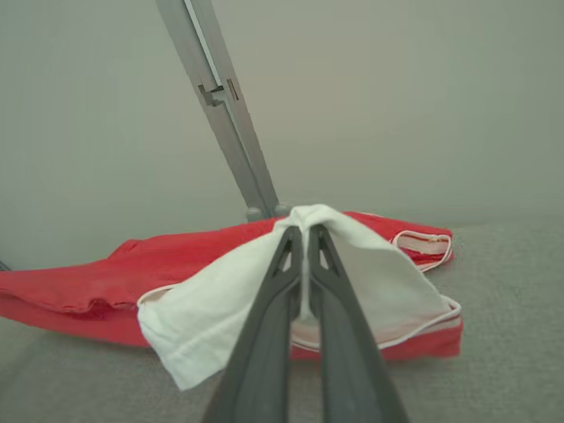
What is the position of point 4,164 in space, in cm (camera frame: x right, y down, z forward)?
(-64.9, -10.9, 67.7)

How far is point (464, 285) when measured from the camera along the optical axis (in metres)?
0.256

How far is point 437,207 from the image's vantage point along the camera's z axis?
564mm

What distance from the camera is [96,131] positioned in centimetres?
58.2

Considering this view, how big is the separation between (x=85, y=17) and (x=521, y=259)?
67.9cm

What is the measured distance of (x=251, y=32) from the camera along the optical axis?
43.3cm

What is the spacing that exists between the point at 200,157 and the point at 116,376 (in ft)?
1.338

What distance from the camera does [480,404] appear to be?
0.595ft

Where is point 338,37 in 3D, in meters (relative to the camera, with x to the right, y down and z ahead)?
(0.083, -0.256, 0.418)

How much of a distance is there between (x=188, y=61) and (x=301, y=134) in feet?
0.720

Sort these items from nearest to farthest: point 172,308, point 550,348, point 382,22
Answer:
point 172,308
point 550,348
point 382,22

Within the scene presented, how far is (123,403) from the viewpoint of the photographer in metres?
0.244

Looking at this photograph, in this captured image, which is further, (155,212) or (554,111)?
(155,212)

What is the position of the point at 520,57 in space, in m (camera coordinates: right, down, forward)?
(0.346, -0.224, 0.391)

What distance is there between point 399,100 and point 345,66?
0.103 meters

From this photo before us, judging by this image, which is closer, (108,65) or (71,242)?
(108,65)

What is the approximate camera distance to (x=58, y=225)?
2.557 feet

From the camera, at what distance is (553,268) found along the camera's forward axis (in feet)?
0.820

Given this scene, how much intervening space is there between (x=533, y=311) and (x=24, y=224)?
1.077 metres

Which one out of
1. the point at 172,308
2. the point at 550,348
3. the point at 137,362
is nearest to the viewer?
the point at 172,308

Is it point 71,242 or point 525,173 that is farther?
point 71,242

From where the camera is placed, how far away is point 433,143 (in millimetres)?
488

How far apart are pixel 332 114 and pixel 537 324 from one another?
0.392 meters
